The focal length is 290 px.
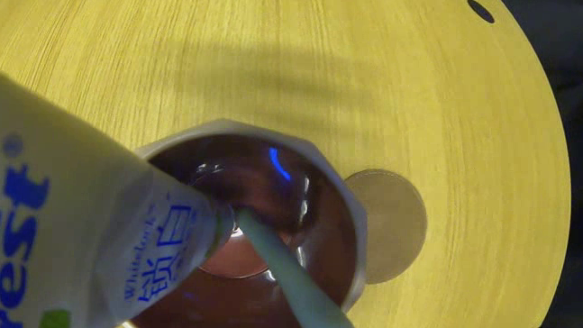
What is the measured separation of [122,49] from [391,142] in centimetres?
27.7

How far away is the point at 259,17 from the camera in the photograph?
0.243 metres

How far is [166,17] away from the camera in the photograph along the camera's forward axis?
222 mm

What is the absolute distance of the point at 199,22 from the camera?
0.754 feet

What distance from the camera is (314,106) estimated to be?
25.7 centimetres

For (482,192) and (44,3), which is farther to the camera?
(482,192)

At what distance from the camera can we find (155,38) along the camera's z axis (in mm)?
221

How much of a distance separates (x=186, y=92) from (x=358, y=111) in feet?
0.517

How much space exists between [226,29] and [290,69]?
0.074m

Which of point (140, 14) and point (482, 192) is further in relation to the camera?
point (482, 192)

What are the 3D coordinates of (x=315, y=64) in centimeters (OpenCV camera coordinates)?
(2.6, -10.7, 25.9)

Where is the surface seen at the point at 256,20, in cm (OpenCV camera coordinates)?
(-2.7, -15.6, 24.3)

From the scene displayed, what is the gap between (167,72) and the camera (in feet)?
0.739

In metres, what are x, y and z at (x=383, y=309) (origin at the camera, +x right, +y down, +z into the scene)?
(0.104, 0.167, 0.255)

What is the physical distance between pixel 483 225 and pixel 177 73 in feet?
1.313

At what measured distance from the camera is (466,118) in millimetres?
315

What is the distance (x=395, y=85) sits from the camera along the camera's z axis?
282mm

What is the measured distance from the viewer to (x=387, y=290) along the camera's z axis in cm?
25.7

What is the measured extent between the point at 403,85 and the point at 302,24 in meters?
0.125

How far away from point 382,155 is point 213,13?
22.0cm
